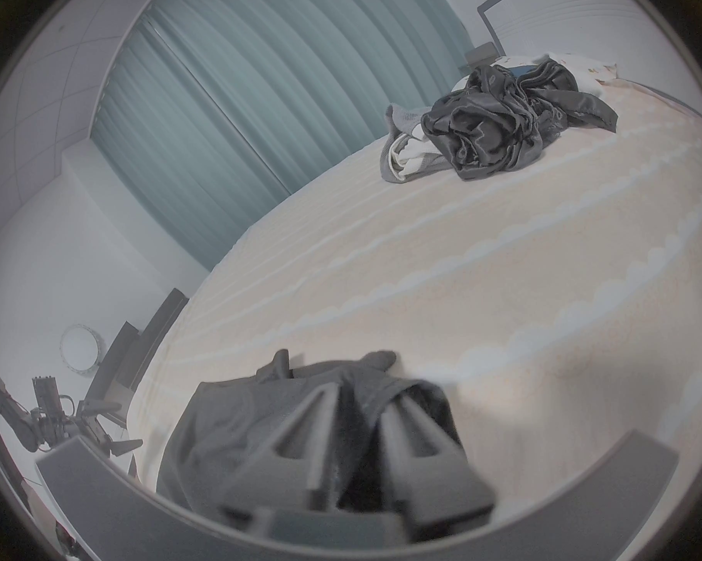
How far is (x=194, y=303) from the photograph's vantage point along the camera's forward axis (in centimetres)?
75.5

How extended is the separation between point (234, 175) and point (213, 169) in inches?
8.83

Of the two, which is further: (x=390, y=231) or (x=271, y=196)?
(x=271, y=196)

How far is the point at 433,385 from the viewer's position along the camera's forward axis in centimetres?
9.3

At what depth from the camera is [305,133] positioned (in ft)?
3.96

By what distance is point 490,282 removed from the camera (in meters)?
0.11

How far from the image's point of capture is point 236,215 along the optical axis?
5.576ft

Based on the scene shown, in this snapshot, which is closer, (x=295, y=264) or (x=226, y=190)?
(x=295, y=264)

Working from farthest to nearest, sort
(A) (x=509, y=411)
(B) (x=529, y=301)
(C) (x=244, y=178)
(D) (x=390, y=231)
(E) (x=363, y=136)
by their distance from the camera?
(C) (x=244, y=178) → (E) (x=363, y=136) → (D) (x=390, y=231) → (B) (x=529, y=301) → (A) (x=509, y=411)

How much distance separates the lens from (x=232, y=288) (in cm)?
48.4

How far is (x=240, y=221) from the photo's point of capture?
1741mm

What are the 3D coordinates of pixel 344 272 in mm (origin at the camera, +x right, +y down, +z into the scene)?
(-7, -8, 219)

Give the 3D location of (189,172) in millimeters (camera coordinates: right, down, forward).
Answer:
(-1465, -979, 1358)

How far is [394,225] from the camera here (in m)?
0.23

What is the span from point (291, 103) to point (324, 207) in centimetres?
123.2

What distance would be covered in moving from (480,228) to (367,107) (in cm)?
142.8

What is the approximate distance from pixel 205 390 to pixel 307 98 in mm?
1594

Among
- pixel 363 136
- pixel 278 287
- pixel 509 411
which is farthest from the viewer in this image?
pixel 363 136

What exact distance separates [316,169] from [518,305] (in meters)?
1.59

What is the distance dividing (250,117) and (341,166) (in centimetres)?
95.8

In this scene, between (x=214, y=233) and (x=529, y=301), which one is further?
(x=214, y=233)

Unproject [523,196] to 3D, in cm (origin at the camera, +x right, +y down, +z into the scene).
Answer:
(15.7, -7.7, 13.8)

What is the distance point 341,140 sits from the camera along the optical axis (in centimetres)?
122.5
